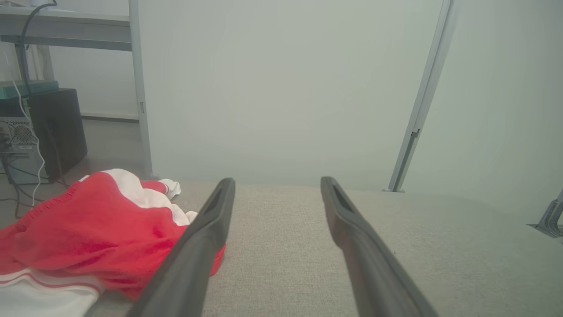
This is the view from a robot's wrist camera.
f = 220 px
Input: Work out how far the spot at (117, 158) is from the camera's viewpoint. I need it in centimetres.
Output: 161.8 cm
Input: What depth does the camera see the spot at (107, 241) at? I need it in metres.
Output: 0.225 m
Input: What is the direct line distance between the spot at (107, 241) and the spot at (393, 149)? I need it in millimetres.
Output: 901 mm
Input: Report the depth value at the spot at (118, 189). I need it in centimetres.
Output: 29.4 cm
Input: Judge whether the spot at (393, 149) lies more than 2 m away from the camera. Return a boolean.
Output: false
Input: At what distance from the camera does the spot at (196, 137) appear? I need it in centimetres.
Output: 76.9 cm
